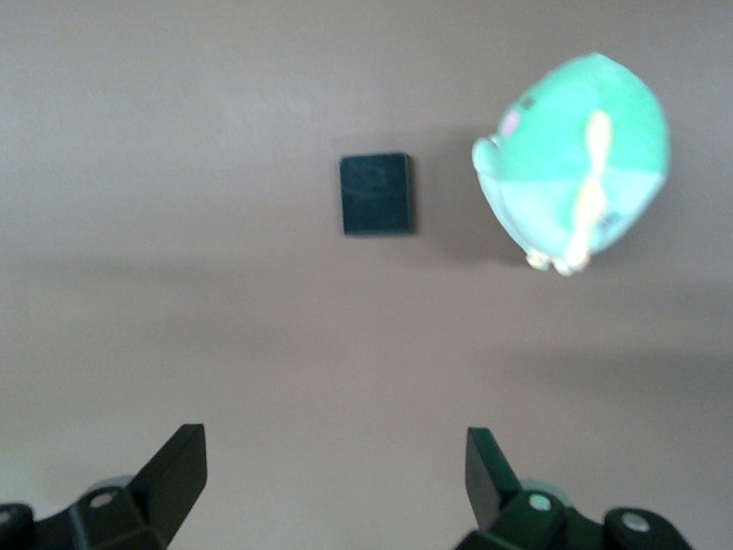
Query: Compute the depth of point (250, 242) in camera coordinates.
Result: 0.516 m.
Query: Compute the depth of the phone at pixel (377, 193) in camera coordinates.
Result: 0.455 m.
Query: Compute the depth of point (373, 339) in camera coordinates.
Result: 0.505 m.
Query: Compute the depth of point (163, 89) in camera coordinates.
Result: 0.501 m.
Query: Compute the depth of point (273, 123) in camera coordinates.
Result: 0.480 m.
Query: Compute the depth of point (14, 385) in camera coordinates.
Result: 0.652 m.
